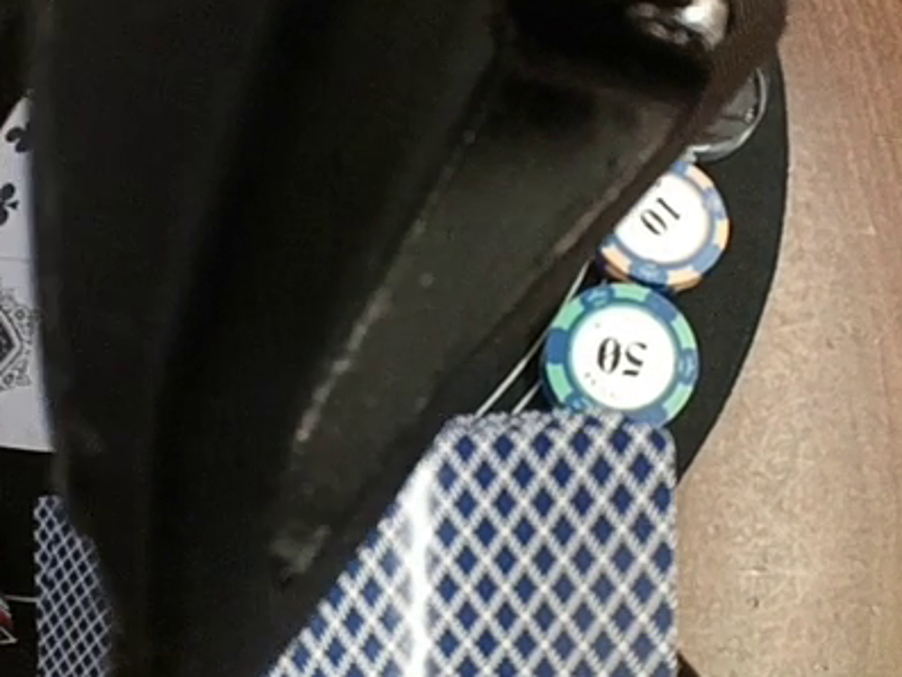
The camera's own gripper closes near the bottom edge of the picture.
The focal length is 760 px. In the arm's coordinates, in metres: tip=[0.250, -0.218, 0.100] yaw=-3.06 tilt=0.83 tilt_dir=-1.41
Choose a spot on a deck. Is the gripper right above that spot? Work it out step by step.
Deck: pixel (471, 616)
Going straight down, the gripper lands at: (430, 670)
Offset right in the picture ≈ 0.007 m
Offset up in the picture ≈ 0.009 m
Picture right, in the arm's axes = (cos(yaw), sin(yaw)) = (cos(-3.06), sin(-3.06)) = (-0.997, -0.082)
Picture up, in the arm's axes = (-sin(yaw), cos(yaw)) = (0.082, -0.997)
Move = offset right × picture right + offset up × picture up = 0.007 × (-0.997, -0.082) + 0.009 × (0.082, -0.997) = (-0.006, -0.010) m
Target = tip + move = (0.250, -0.218) + (-0.006, -0.010) = (0.244, -0.228) m
Length of the move = √((-0.006)² + (-0.010)²) = 0.012 m
Lined up (within 0.02 m)? 0.012 < 0.02, so yes
